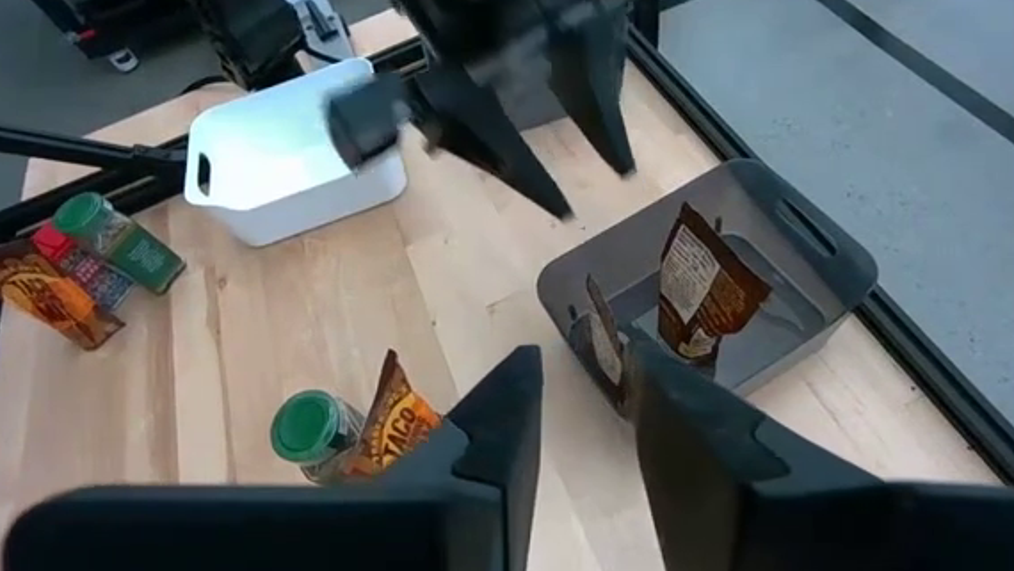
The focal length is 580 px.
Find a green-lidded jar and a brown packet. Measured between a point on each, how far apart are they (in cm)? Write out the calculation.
Green-lidded jar: pixel (107, 232), depth ≈ 50.9 cm
Brown packet: pixel (4, 271), depth ≈ 48.4 cm
Difference in the image plane ≈ 7.8 cm
Depth difference = 50.9 - 48.4 = 2.5 cm
Distance = sqrt(difference in the image plane^2 + depth difference^2) = sqrt(7.8^2 + 2.5^2) = 8.2 cm
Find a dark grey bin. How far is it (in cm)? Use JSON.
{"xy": [790, 244], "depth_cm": 44.3}
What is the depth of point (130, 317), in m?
0.563
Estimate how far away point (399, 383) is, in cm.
35.7
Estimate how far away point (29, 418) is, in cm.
51.8
